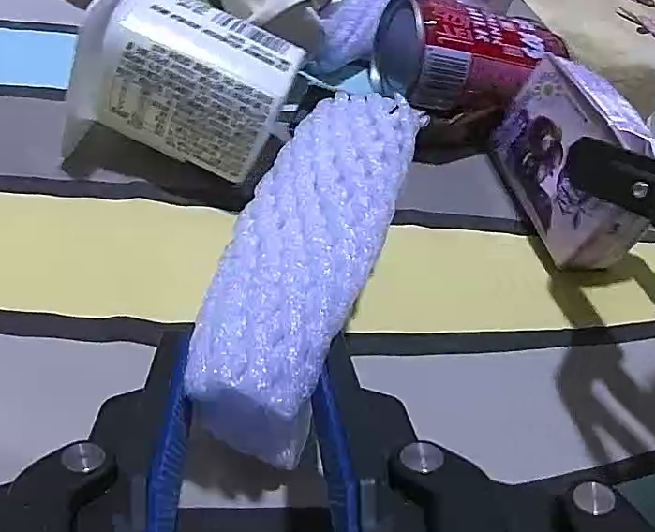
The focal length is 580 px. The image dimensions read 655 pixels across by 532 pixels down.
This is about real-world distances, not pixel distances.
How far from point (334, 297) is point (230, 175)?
72 mm

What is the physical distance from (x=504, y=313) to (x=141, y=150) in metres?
0.14

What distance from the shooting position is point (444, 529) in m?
0.07

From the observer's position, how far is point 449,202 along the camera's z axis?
0.713 ft

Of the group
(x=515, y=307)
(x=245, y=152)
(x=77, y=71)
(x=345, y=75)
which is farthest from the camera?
(x=345, y=75)

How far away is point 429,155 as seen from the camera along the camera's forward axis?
234 mm

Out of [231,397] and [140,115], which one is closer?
[231,397]

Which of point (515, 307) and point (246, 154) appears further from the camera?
point (515, 307)

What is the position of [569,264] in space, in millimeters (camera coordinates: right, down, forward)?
(92, 1, 206)

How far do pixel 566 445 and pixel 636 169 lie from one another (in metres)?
0.09

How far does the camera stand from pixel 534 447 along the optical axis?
0.16m

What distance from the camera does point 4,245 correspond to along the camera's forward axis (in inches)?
5.82

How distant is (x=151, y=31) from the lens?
14.9cm

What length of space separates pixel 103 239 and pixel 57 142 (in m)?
0.05

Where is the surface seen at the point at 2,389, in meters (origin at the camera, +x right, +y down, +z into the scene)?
(-0.078, 0.032, 0.123)

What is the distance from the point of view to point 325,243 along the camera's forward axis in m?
0.13

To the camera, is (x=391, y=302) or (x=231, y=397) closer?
(x=231, y=397)

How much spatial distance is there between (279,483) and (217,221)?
8.5cm

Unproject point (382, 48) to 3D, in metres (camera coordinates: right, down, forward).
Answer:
(0.027, -0.097, 0.247)

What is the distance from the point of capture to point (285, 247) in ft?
0.41

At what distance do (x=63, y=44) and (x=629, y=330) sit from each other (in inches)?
10.27

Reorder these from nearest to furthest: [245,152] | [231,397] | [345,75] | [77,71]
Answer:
[231,397] → [77,71] → [245,152] → [345,75]

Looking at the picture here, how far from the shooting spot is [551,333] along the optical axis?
0.19 meters
